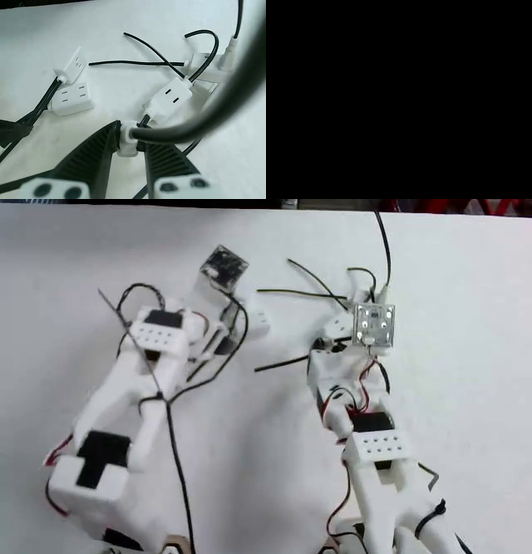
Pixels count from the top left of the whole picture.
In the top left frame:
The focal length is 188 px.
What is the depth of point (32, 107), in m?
0.25
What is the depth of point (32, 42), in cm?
31.8
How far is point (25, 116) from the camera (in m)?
0.22
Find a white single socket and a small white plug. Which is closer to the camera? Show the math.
White single socket: at (170, 97), depth ~ 19.2 cm
Small white plug: at (127, 140), depth ~ 12.1 cm
Comparison: 12.1 < 19.2
Closer to the camera: small white plug
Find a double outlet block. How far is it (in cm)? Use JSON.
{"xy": [71, 98], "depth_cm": 22.5}
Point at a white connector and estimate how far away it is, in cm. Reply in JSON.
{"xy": [227, 56], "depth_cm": 19.1}
